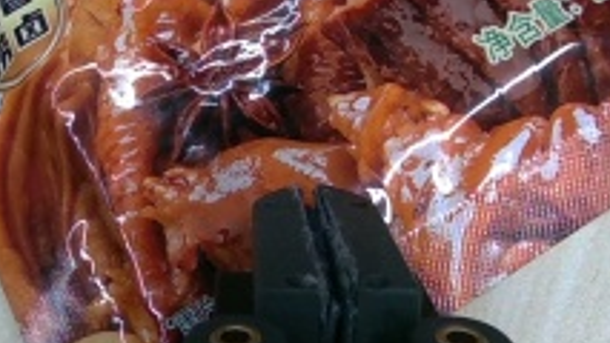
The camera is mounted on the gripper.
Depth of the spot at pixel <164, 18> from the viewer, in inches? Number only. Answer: 4.8
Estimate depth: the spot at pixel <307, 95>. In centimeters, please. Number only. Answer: 11.6
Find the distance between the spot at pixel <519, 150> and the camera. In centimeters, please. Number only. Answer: 11.4
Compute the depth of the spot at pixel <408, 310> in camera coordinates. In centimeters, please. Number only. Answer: 7.4
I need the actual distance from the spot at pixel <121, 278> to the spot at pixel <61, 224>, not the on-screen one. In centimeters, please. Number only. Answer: 1.6
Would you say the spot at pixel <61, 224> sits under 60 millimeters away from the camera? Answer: No.
